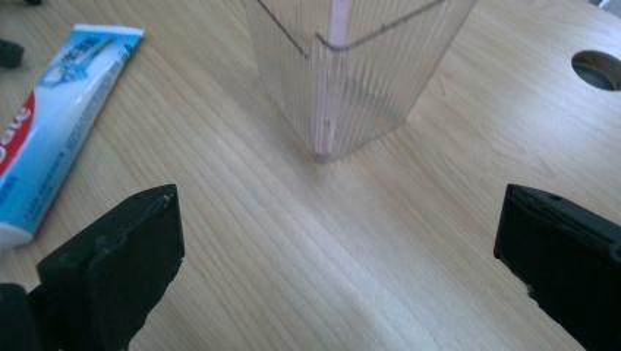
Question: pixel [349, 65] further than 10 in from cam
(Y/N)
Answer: N.

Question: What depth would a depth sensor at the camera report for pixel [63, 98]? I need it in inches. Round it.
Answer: Roughly 9 in.

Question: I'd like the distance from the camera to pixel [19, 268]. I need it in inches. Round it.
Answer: Roughly 7 in.

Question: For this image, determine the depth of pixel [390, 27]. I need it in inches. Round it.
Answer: Roughly 5 in.

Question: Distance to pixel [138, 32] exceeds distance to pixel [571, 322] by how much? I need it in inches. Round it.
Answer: Roughly 8 in.

